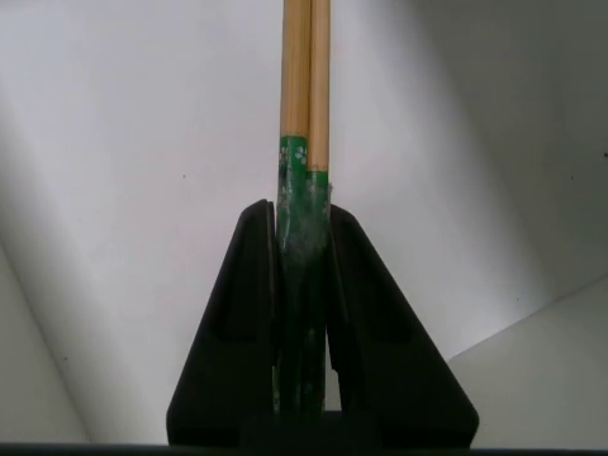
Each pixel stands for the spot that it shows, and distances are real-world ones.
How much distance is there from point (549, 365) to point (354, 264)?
14.7 cm

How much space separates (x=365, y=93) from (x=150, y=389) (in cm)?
18.6

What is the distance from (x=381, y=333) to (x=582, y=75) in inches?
9.20

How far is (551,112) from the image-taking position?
0.781 feet

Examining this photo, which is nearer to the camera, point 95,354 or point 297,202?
point 297,202

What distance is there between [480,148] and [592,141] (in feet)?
0.208

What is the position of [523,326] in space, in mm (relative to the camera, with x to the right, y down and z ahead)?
(111, 50, 223)

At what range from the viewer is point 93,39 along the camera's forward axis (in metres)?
0.197

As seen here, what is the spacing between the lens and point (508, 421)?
177 millimetres

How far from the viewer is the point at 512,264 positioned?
8.92 inches

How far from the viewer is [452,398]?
2.87 inches

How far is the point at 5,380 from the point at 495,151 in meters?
0.255

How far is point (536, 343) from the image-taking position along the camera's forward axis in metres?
0.210

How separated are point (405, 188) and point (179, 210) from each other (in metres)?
0.117

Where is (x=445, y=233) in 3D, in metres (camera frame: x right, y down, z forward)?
(0.072, 0.003, 0.223)

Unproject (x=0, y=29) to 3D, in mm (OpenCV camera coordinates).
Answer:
(-148, -97, 187)

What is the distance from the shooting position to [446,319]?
0.218 metres

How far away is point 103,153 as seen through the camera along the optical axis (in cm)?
19.5

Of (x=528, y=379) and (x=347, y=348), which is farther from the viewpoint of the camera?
(x=528, y=379)

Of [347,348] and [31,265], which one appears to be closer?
[347,348]

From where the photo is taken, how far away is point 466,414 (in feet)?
0.230
